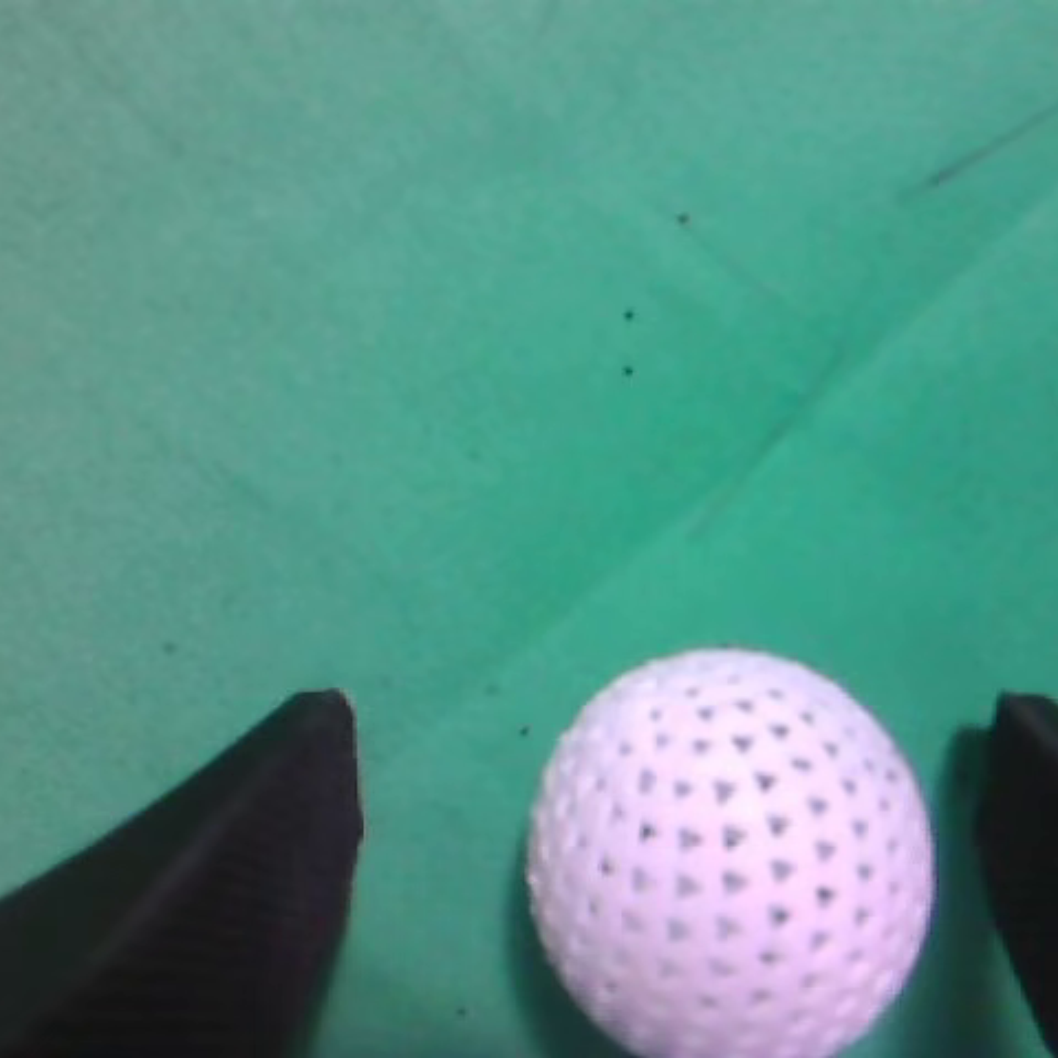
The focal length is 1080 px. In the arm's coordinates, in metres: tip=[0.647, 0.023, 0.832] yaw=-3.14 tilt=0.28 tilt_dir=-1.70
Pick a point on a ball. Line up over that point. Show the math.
Ball: pixel (728, 869)
Spot straight below the gripper: (677, 778)
Error right in the image ≈ 0.003 m
Error up in the image ≈ 0.002 m
Image right, in the arm's axes = (cos(yaw), sin(yaw)) = (cos(-3.14), sin(-3.14)) = (-1.000, -0.002)
Image up, in the arm's axes = (-sin(yaw), cos(yaw)) = (0.002, -1.000)
Move = error right * image right + error up * image up = 0.003 * (-1.000, -0.002) + 0.002 * (0.002, -1.000) = (-0.003, -0.002) m
Goal = tip + move = (0.647, 0.023) + (-0.003, -0.002) = (0.644, 0.021) m
Distance to move = sqrt((-0.003)^2 + (-0.002)^2) = 0.004 m
Already lined up (within 0.02 m)? 0.004 < 0.02, so yes
